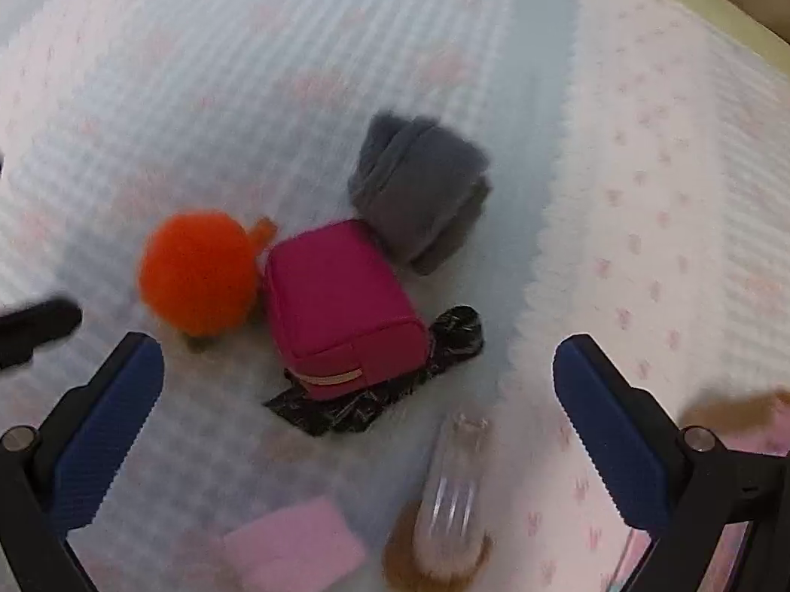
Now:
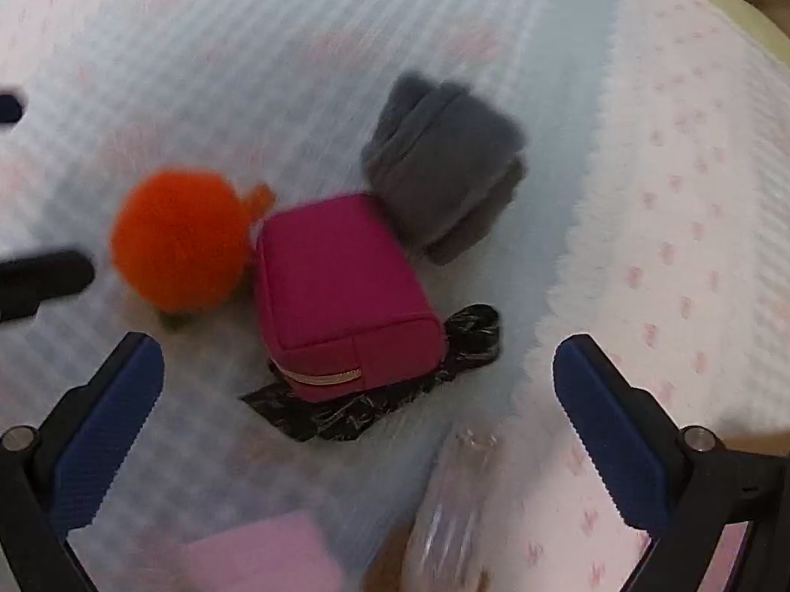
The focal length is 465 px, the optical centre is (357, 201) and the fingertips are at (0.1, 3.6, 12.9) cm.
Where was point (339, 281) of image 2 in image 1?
[337, 297]
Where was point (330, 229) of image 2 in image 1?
[326, 252]
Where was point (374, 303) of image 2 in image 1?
[367, 313]
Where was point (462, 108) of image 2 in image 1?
[428, 141]
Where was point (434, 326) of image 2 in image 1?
[418, 327]
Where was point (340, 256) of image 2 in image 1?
[336, 276]
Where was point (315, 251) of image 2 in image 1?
[315, 274]
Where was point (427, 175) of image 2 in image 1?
[404, 202]
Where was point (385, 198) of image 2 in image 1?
[372, 223]
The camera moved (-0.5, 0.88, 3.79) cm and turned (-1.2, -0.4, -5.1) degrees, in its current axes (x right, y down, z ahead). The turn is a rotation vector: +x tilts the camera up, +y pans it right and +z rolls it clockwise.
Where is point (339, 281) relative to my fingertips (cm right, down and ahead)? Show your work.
Same point in image 1: (337, 297)
Lens distortion: small
With the camera's turn undone = (337, 297) rotated by (1.2, 0.4, 5.1) degrees = (332, 285)
Shift in x = 332 − 339 = -7 px, too small to triangulate
Estimated depth ≈ 19.6 cm
Right of the camera = (x − centre x) × depth / focal length = (339 − 357) × 19.6 / 465 = -0.8 cm
Down from the camera = (y − centre y) × depth / focal length = (281 − 201) × 19.6 / 465 = 3.4 cm
Offset = (right, down, depth) − fingertips = (-0.8, 3.4, 19.6) − (0.1, 3.6, 12.9) = (-0.9, -0.2, 6.7) cm
Is that point where the fingertips would close? no
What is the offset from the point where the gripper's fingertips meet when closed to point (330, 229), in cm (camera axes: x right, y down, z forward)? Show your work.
Same point in image 1: (326, 252)
Lens distortion: too large to triangulate
Estimated depth ≈ 21.7 cm
Right of the camera = (x − centre x) × depth / focal length = (330 − 357) × 21.7 / 465 = -1.3 cm
Down from the camera = (y − centre y) × depth / focal length = (229 − 201) × 21.7 / 465 = 1.3 cm
Offset = (right, down, depth) − fingertips = (-1.3, 1.3, 21.7) − (0.1, 3.6, 12.9) = (-1.4, -2.3, 8.8) cm
Is that point where the fingertips would close? no
